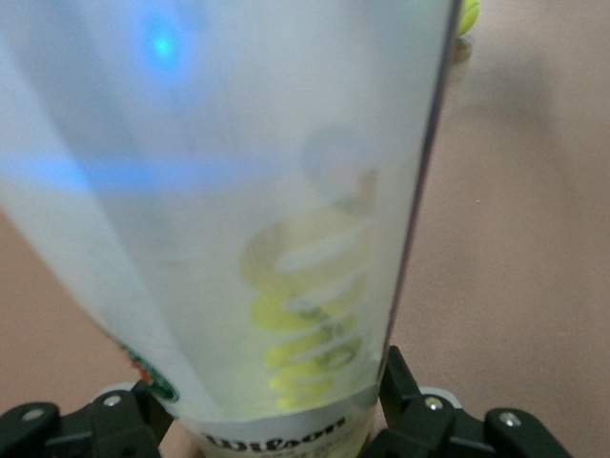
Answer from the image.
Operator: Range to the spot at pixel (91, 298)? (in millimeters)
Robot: 66 millimeters
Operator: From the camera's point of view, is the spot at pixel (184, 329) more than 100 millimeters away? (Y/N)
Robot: N
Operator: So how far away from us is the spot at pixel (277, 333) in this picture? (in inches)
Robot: 2.8 inches
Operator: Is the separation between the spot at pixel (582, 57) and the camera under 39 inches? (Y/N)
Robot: Y
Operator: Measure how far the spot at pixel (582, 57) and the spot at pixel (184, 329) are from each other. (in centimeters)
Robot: 56.5 centimeters
